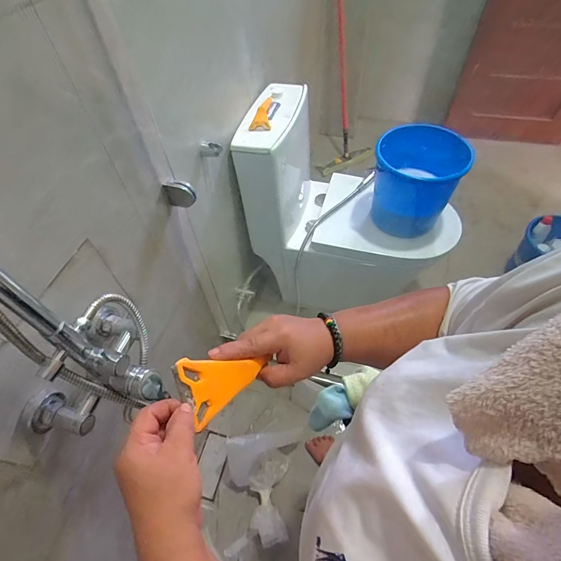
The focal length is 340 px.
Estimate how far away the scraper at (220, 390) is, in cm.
30.3
